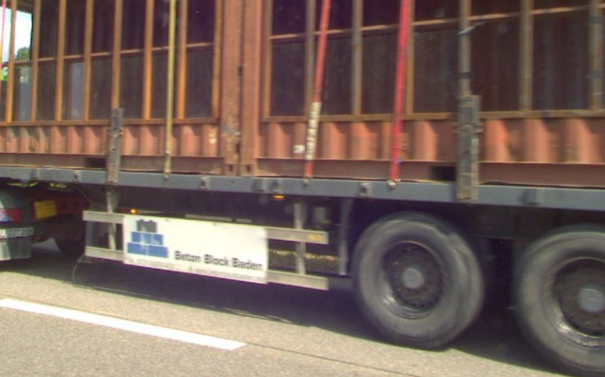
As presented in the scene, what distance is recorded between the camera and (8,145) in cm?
825

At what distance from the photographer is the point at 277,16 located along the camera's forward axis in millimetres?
6279

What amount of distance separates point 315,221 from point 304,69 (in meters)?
3.23

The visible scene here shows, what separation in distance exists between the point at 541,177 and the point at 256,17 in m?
2.82

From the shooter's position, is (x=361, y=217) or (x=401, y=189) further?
(x=361, y=217)

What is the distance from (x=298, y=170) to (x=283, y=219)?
842 mm

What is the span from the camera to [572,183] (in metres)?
5.12

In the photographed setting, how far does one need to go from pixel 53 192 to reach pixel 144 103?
1984 mm

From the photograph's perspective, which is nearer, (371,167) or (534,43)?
(371,167)

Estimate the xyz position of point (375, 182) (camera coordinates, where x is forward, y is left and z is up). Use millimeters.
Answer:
(5767, -578, 52)

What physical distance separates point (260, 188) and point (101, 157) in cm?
216

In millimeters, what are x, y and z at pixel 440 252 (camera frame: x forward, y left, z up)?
(5772, -1087, -481)

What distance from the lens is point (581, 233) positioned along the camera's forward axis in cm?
538

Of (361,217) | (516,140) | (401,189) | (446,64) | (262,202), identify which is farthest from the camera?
(446,64)

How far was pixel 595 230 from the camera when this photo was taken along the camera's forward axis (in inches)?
200

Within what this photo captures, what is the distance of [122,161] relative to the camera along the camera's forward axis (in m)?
7.31

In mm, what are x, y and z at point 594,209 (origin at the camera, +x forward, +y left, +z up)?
(4996, -1976, -125)

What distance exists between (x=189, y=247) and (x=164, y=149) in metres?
1.00

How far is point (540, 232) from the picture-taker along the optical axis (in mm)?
5741

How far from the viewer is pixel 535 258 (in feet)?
22.6

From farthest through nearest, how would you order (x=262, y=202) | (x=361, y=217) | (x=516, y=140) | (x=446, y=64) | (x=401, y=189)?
(x=446, y=64) > (x=262, y=202) > (x=361, y=217) > (x=401, y=189) > (x=516, y=140)

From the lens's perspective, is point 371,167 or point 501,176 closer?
point 501,176

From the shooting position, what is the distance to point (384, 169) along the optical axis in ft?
19.0
